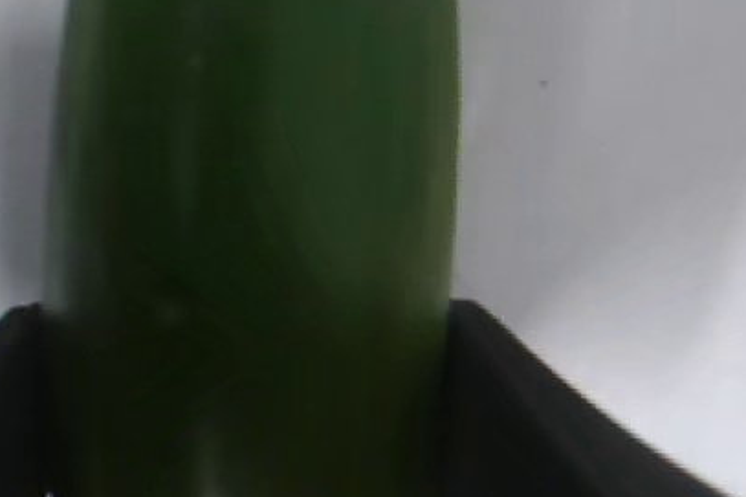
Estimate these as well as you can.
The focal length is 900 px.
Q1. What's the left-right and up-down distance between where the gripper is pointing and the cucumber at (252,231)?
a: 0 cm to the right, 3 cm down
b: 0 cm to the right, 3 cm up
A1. b

